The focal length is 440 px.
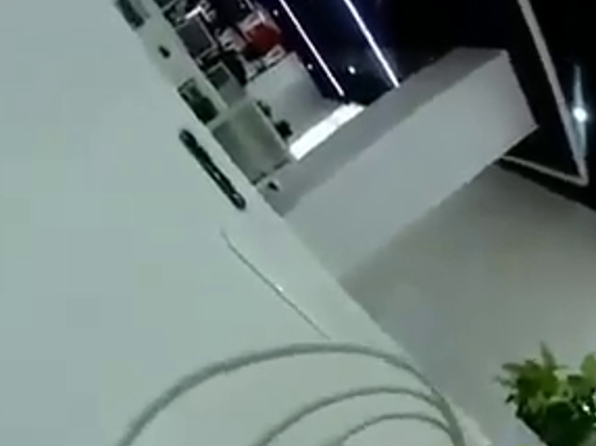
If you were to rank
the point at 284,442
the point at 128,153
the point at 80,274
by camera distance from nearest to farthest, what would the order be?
the point at 80,274 → the point at 284,442 → the point at 128,153

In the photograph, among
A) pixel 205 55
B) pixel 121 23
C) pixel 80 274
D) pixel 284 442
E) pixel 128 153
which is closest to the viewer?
pixel 80 274

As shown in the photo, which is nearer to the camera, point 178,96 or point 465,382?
point 178,96

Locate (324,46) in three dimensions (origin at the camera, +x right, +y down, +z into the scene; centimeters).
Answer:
(20.4, -219.0, 524.2)

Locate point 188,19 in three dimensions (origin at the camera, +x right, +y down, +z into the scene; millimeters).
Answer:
(-1160, -1849, 3761)

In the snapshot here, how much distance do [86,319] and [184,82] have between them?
2.239 meters

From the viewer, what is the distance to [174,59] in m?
2.089

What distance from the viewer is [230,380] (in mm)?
228

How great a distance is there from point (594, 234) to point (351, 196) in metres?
1.705

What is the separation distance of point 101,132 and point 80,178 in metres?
0.095

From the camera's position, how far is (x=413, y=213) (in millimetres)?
2899

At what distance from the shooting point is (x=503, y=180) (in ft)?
11.552

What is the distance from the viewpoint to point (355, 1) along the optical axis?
170.88 inches

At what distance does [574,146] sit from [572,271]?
894 millimetres

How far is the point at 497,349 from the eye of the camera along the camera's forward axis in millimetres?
2389

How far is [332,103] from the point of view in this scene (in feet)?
17.554

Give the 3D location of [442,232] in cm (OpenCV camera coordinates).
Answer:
(118.3, 7.5, 346.1)

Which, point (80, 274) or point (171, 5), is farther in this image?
point (171, 5)

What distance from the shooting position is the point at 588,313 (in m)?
2.142

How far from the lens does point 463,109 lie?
2.690 m

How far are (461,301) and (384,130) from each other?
1.276 m

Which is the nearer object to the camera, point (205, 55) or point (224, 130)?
point (224, 130)

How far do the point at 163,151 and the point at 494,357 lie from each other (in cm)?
245.9
